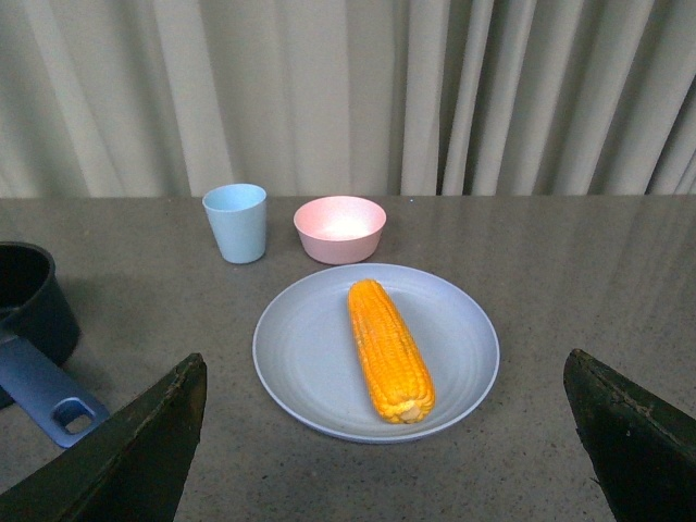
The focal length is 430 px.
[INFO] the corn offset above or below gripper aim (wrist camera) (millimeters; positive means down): 170
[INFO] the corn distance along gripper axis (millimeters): 168
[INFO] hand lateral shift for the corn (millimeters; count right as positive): 29
